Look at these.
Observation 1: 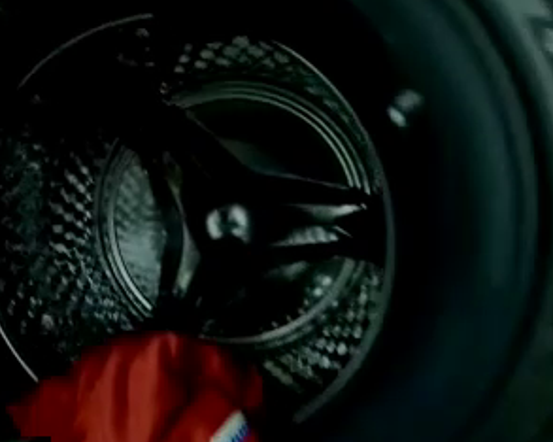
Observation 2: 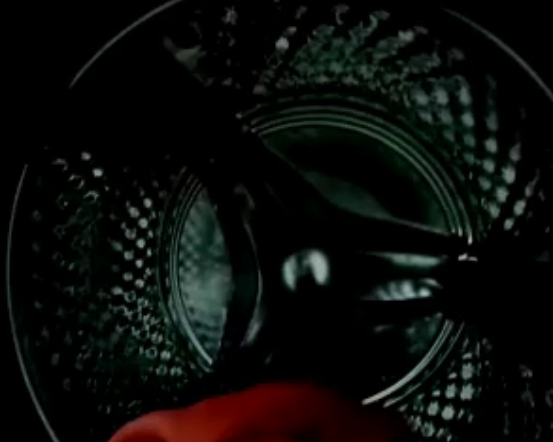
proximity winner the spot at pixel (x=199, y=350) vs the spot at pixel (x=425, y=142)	The spot at pixel (x=425, y=142)
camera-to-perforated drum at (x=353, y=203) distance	43.3 cm
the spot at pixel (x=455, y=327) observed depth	38.8 cm
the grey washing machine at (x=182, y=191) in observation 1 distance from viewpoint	51.4 cm
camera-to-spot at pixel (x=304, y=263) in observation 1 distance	51.7 cm
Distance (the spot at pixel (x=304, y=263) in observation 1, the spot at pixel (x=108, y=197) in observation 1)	40.0 cm
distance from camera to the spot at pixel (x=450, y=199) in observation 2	40.1 cm
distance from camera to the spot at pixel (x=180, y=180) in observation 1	51.8 cm
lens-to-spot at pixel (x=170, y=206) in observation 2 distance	48.6 cm
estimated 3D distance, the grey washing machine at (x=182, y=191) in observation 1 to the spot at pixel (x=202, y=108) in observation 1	15.0 cm
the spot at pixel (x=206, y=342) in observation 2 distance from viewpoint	46.7 cm
